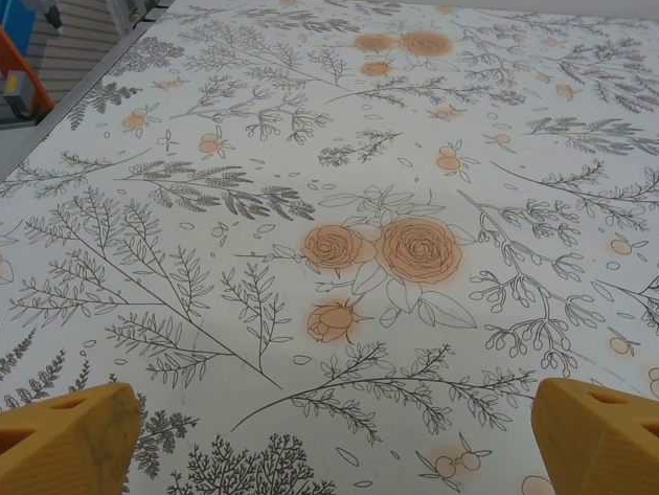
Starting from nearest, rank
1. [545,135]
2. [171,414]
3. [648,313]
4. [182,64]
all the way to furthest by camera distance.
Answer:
[171,414] → [648,313] → [545,135] → [182,64]

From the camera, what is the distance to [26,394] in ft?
0.506

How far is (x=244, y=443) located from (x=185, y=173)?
0.149 m

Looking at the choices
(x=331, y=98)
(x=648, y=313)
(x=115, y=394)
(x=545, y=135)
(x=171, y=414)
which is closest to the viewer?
(x=115, y=394)

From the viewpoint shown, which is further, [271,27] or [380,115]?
[271,27]

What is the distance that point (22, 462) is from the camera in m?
0.061

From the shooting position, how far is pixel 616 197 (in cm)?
21.7

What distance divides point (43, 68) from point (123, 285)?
0.264 metres

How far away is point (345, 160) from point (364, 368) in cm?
12.3

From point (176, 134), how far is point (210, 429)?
0.586 feet

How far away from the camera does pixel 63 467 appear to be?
0.069 m

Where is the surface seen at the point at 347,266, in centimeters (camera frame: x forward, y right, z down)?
(19.1, 0.8, 0.9)

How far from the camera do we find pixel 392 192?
0.722 feet

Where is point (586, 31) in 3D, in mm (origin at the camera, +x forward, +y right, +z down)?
(330, 207, -173)

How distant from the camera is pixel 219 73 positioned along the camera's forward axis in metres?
0.295

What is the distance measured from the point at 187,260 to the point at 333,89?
160 mm

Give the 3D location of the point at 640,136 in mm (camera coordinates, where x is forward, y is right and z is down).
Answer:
(249, 188, -67)

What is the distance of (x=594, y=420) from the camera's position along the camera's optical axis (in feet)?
0.241

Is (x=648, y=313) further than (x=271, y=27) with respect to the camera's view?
No

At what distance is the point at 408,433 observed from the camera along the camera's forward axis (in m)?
0.146

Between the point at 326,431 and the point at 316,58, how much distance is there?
262 mm

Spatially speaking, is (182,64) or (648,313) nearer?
(648,313)

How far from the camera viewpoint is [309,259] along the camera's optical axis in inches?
7.61
